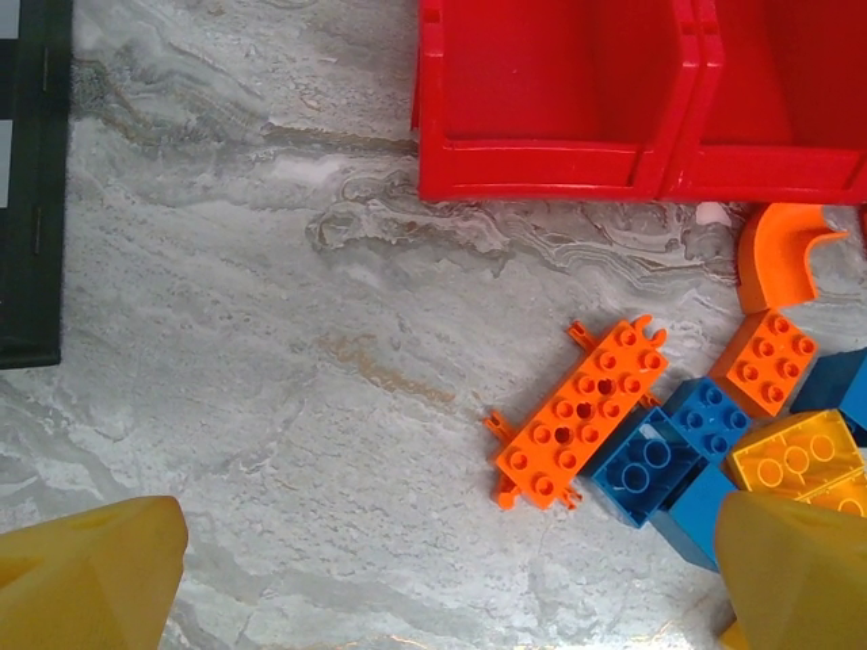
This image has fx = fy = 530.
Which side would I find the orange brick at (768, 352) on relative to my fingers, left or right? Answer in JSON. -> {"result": "right"}
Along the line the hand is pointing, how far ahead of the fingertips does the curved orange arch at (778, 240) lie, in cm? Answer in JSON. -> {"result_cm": 21.2}
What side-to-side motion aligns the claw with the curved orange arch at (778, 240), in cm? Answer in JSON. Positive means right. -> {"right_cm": 18.1}
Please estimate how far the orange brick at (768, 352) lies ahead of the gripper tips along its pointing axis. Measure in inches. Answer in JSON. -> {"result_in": 6.6}
